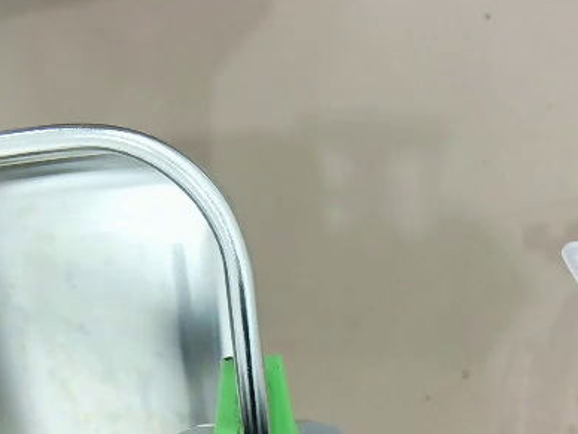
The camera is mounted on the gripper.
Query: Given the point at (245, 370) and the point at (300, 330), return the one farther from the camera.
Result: the point at (300, 330)
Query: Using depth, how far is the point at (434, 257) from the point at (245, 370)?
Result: 20.2 cm
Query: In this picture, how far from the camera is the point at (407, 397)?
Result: 30.3 cm
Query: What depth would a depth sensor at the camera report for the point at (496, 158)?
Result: 29.4 cm
